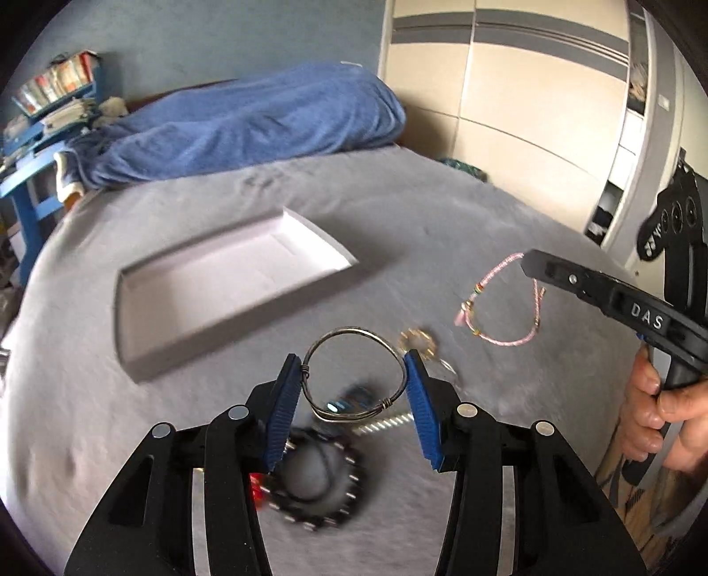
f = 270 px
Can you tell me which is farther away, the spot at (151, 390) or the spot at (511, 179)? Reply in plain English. The spot at (511, 179), it's more distant.
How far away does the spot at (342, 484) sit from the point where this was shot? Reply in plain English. About 170 mm from the camera.
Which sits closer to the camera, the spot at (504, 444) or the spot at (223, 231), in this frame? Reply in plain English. The spot at (504, 444), it seems.
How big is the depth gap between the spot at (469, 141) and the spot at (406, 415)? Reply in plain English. The spot at (469, 141) sits 1045 mm further back.
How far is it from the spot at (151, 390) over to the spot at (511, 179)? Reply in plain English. Around 1520 mm.
